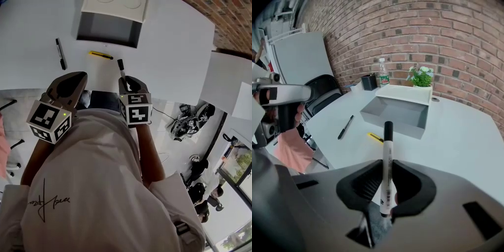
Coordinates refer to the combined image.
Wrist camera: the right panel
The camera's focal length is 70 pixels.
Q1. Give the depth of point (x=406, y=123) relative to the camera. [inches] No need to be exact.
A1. Somewhere near 11 in.

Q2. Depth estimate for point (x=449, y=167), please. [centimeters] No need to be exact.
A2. Its depth is about 13 cm.

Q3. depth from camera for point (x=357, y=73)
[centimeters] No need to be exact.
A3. It's roughly 64 cm from the lens.

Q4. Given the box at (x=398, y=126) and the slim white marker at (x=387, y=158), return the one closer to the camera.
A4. I'd say the slim white marker.

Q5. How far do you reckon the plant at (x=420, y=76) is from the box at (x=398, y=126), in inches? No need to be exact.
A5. ~12 in

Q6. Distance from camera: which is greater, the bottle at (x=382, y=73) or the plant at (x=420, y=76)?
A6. The farther one is the bottle.

